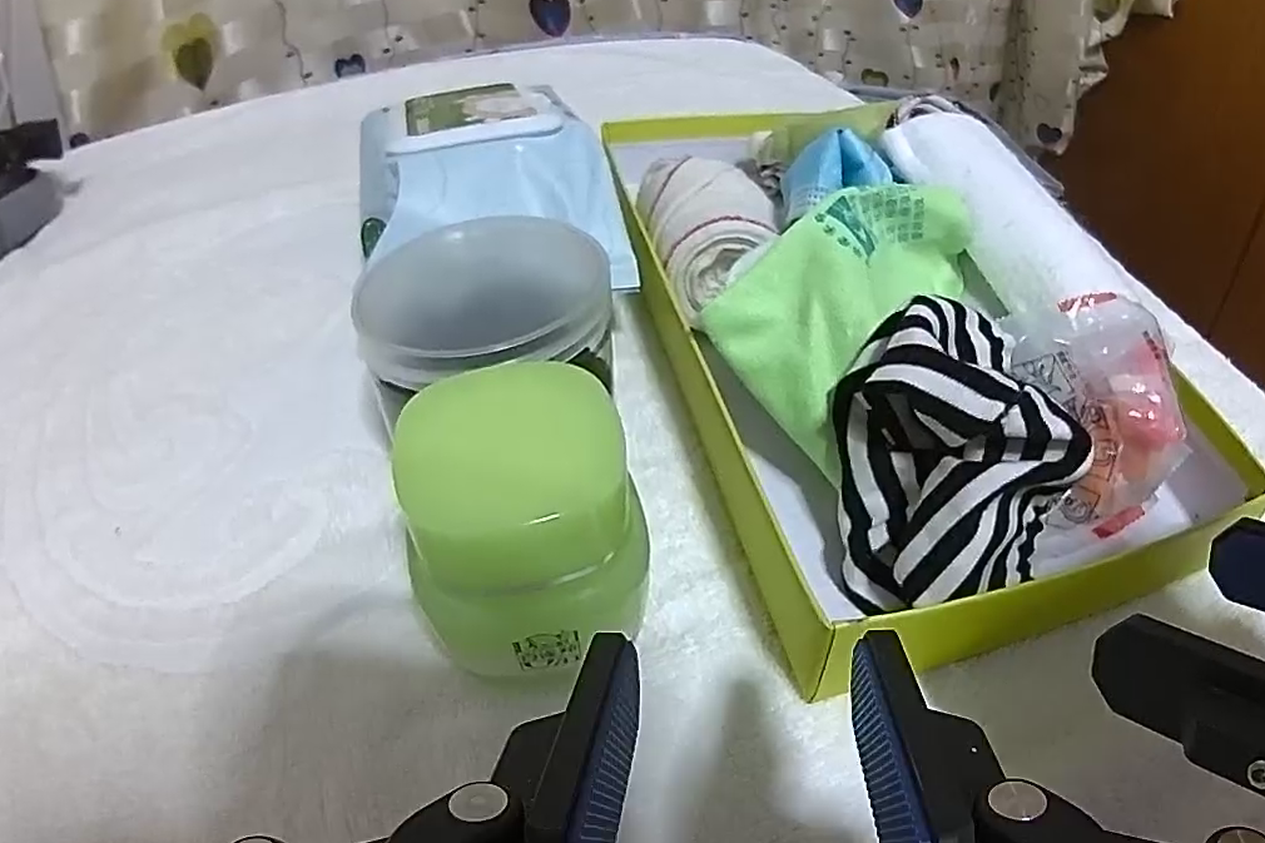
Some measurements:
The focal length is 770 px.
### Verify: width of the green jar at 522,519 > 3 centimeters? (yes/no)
yes

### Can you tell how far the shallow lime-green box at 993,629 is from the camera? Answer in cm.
~17.3 centimeters

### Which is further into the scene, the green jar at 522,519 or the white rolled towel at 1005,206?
the white rolled towel

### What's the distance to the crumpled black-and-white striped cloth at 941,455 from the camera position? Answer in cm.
~17.3 centimeters

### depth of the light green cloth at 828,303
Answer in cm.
~19.7 centimeters

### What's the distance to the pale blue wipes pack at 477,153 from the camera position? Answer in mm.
~230 millimeters

